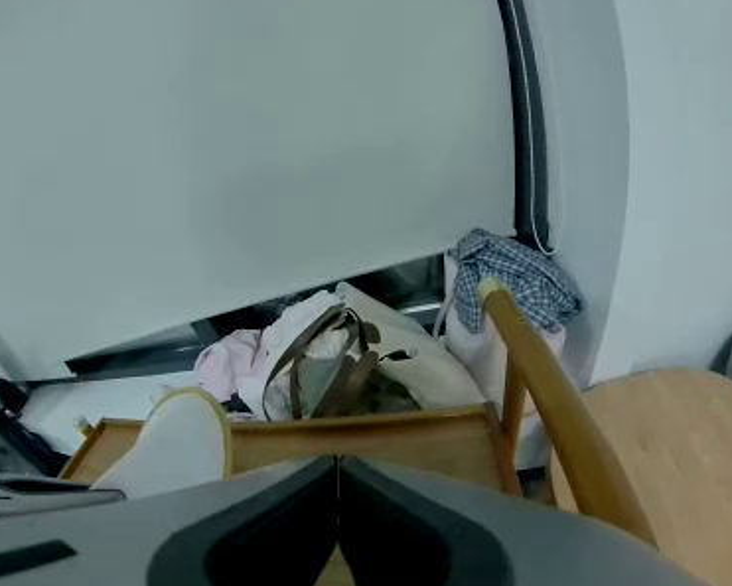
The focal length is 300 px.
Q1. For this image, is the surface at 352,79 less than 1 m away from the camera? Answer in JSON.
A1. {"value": true}

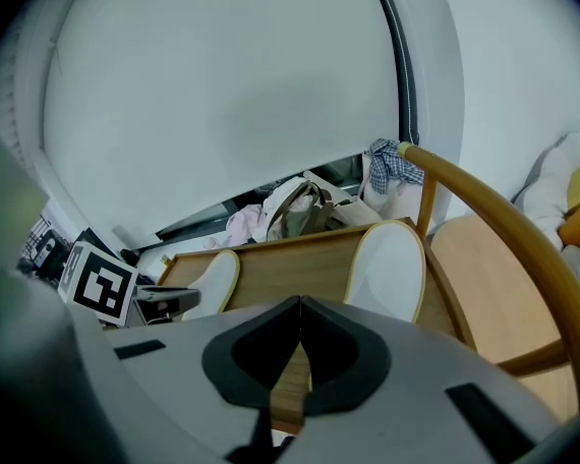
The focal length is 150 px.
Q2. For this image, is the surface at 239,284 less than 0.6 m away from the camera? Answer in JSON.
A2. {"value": true}

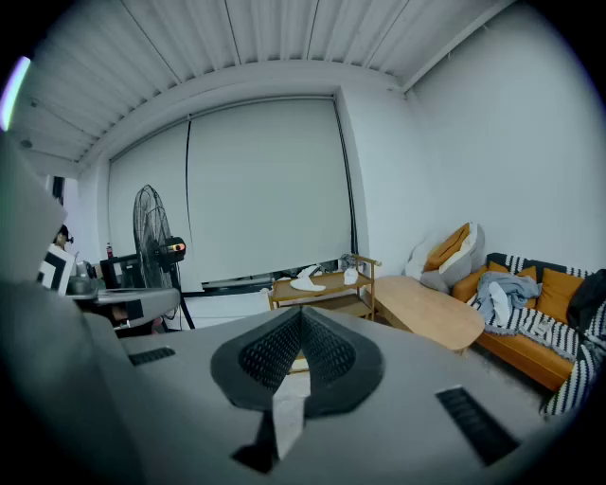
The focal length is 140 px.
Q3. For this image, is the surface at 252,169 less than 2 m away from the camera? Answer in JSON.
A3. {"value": true}

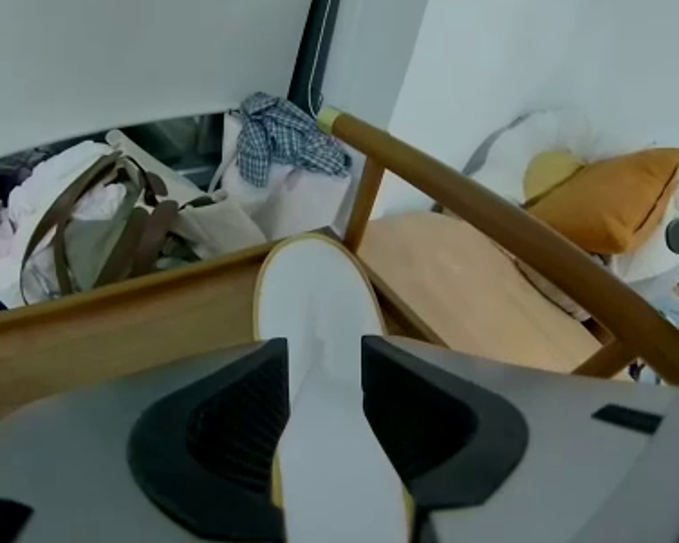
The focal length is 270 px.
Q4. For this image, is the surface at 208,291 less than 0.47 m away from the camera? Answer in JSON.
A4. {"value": true}

